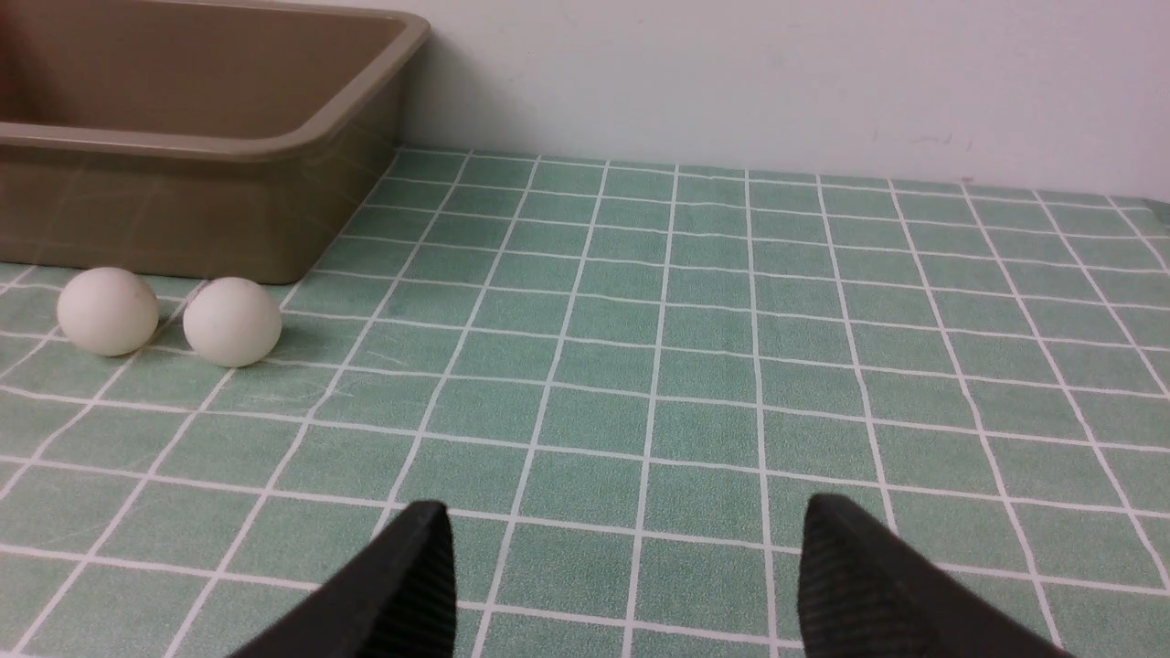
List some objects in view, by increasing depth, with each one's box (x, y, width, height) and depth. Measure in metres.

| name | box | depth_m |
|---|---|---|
| white ball | [183, 277, 99, 90] | 0.356 |
| brown bin | [0, 0, 430, 284] | 0.359 |
| white ball | [57, 267, 102, 89] | 0.361 |

